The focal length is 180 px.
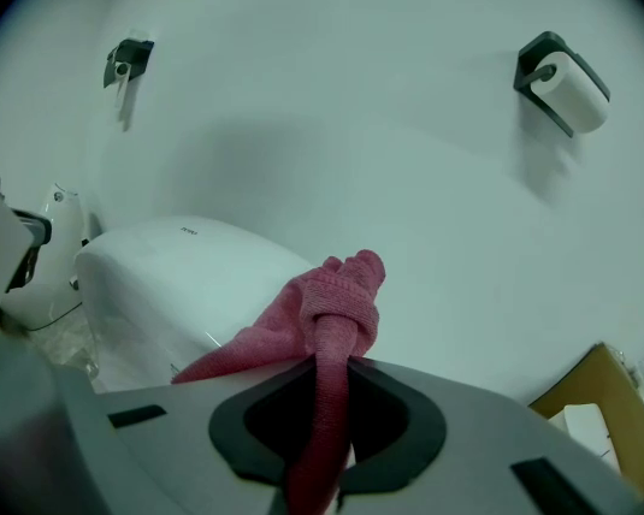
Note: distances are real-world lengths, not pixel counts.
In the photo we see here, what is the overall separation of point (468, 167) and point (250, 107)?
402mm

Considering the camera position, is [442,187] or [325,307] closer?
[325,307]

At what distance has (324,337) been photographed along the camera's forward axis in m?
0.097

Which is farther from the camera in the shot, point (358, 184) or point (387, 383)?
point (358, 184)

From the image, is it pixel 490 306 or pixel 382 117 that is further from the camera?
pixel 490 306

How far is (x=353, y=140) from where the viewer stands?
266 mm

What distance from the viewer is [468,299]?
0.978 ft

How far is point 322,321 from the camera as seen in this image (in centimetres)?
10.2

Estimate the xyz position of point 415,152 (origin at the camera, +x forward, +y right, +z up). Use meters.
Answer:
(0.246, 0.146, 0.169)

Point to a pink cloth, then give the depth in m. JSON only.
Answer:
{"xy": [334, 299], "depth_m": 0.104}

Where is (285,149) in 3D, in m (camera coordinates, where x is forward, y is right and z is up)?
(0.300, -0.066, 0.194)

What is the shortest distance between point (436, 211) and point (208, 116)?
49.8cm

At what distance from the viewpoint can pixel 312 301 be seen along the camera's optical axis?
105 mm

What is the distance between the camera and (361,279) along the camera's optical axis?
4.62 inches

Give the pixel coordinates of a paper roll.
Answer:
(572, 96)

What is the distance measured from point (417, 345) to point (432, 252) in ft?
0.765

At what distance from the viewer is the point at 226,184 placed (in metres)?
0.356

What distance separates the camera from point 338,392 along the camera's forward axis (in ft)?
0.275

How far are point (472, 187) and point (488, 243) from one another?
0.350 ft
